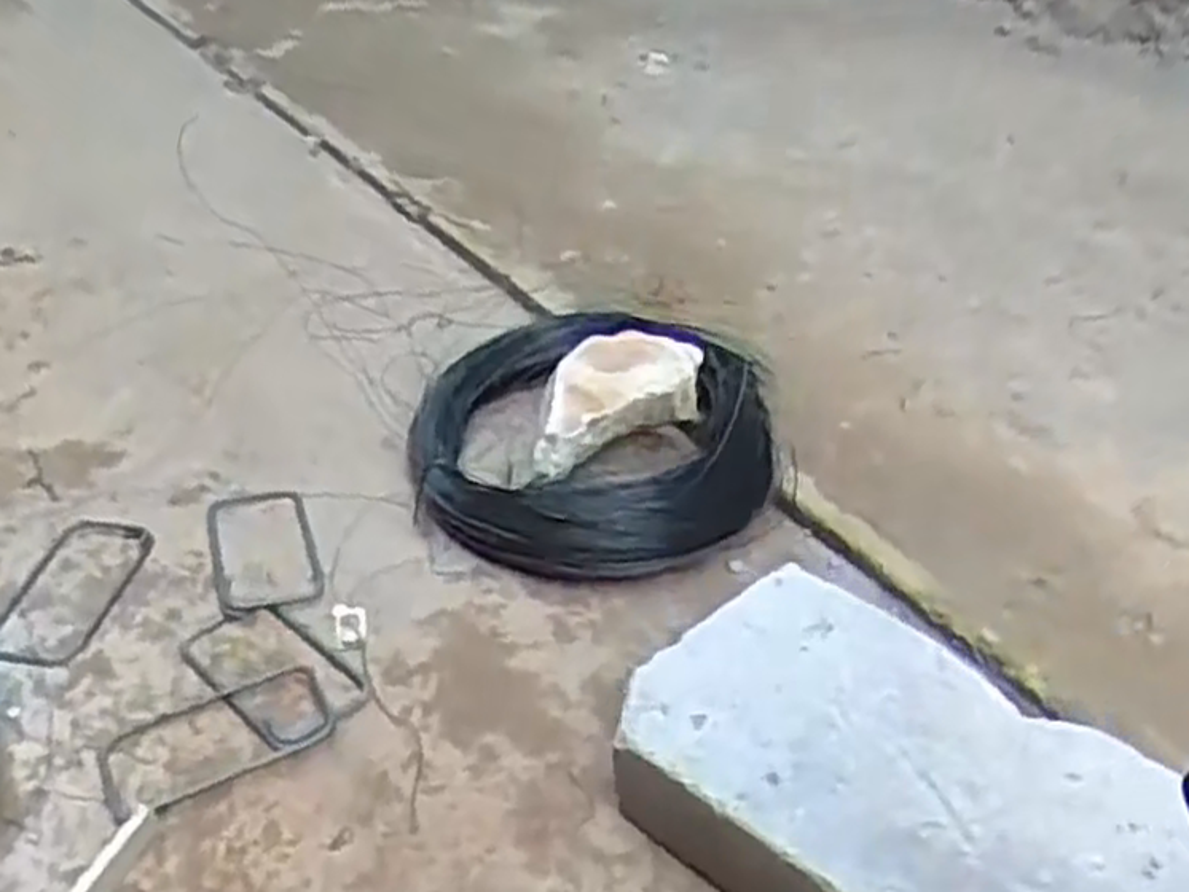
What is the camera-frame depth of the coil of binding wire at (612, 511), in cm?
97.1
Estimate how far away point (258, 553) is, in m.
0.90
